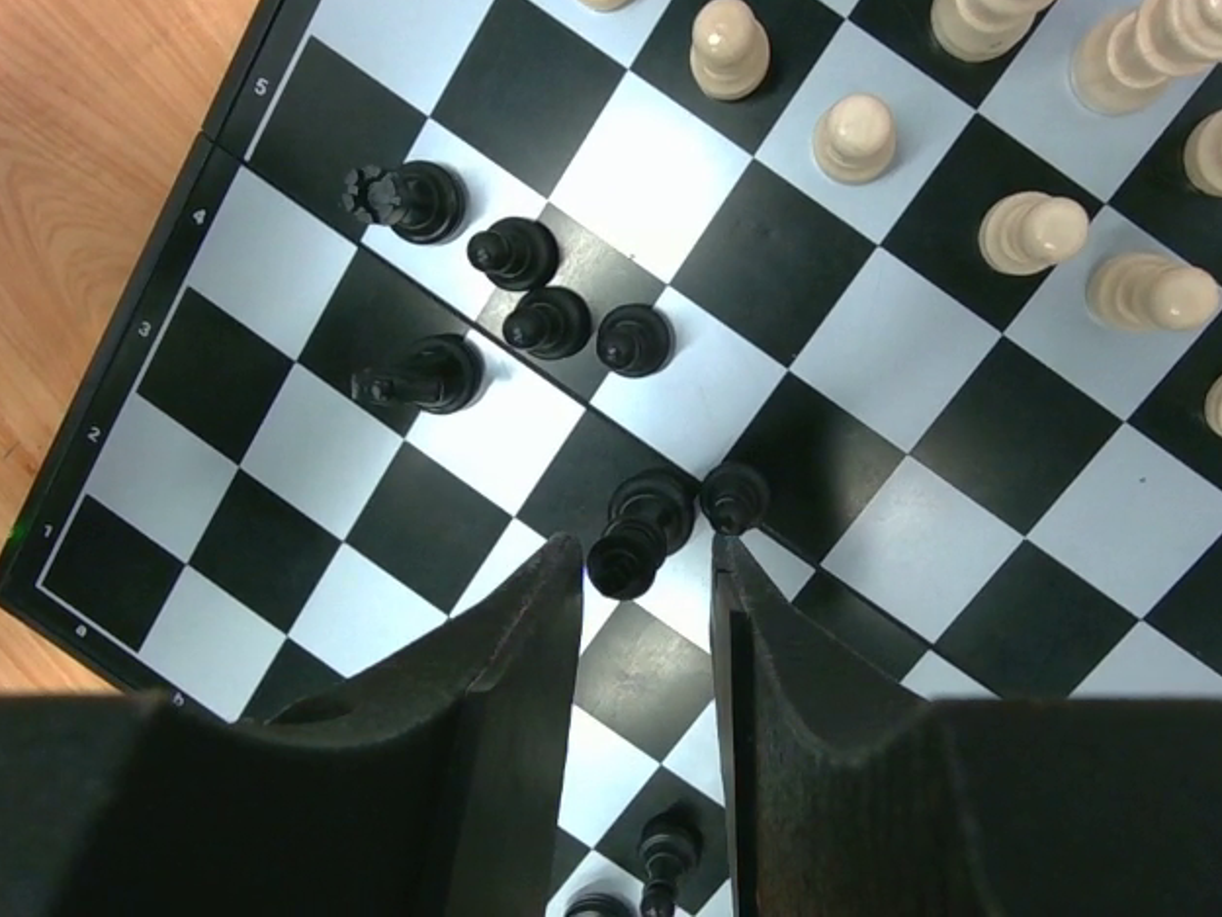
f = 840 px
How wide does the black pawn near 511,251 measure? 15 mm.
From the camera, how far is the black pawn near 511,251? 167 mm.
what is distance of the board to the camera 182 mm.
